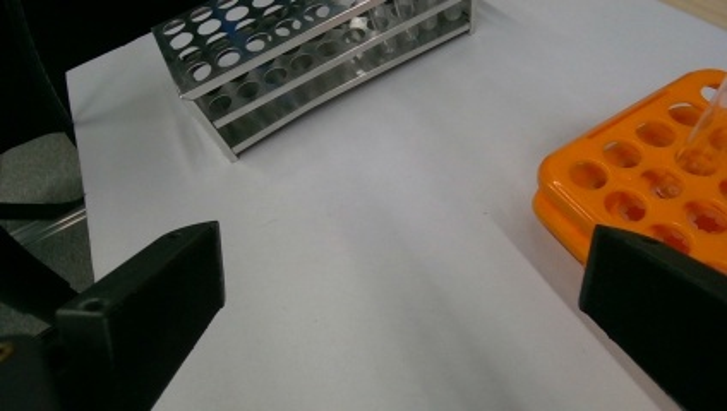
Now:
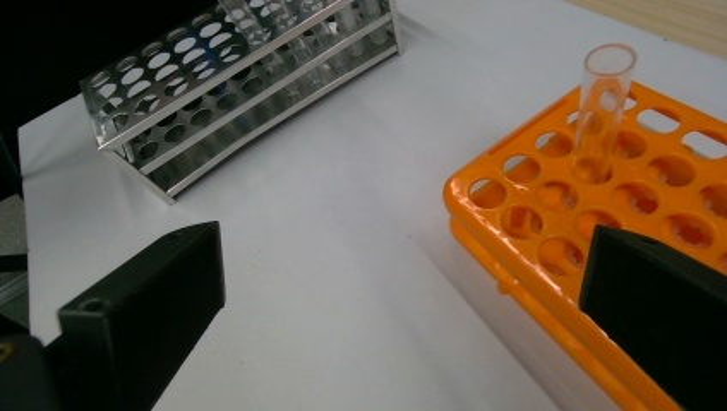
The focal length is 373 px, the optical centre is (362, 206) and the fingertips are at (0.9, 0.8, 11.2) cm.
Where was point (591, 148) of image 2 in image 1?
[698, 141]
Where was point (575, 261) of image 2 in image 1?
[683, 245]
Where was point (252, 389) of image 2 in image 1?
[327, 347]
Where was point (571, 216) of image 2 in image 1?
[677, 205]
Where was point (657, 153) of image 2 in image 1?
out of view
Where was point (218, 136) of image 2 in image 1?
[289, 96]
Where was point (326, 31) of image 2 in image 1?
[405, 2]
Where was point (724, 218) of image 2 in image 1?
out of view
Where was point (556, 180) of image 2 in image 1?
[659, 169]
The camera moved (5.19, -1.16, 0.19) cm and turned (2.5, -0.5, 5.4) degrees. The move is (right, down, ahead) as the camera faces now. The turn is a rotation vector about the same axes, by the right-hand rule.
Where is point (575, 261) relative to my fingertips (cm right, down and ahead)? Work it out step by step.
Match in image 1: (683, 245)
Lens distortion: small
Without the rotation = (683, 245) rotated by (-2.5, 0.5, -5.4) degrees = (693, 231)
Disparity in x = 693 - 575 = 118 px
Pixels from centre = 693 - 362 = 331 px
Depth = (focal length * move right - pixels from centre * move ahead) / disparity = (373 * 5.19 - 331 * 0.19) / 118 = (1935.87 - 62.89) / 118 = 1872.98 / 118 = 15.9 cm
Right of the camera = (x - centre x) * depth / focal length = (575 - 362) * 15.9 / 373 = 9.1 cm
Down from the camera = (y - centre y) * depth / focal length = (261 - 206) * 15.9 / 373 = 2.3 cm
Offset = (right, down, depth) - fingertips = (9.1, 2.3, 15.9) - (0.9, 0.8, 11.2) = (8.2, 1.5, 4.7) cm
Between the fingers? no
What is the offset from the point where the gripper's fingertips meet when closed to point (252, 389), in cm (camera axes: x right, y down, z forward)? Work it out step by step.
Match in image 1: (327, 347)
Lens distortion: small
Without the rotation = (327, 347) rotated by (-2.5, 0.5, -5.4) degrees = (344, 368)
Disparity in x = 344 - 252 = 92 px
Pixels from centre = 344 - 362 = -18 px
Depth = (focal length * move right - pixels from centre * move ahead) / disparity = (373 * 5.19 - (-18) * 0.19) / 92 = (1935.87 - (-3.42)) / 92 = 1939.29 / 92 = 21.1 cm
Right of the camera = (x - centre x) * depth / focal length = (252 - 362) * 21.1 / 373 = -6.2 cm
Down from the camera = (y - centre y) * depth / focal length = (389 - 206) * 21.1 / 373 = 10.4 cm
Offset = (right, down, depth) - fingertips = (-6.2, 10.4, 21.1) - (0.9, 0.8, 11.2) = (-7.1, 9.6, 9.9) cm
Between the fingers? no
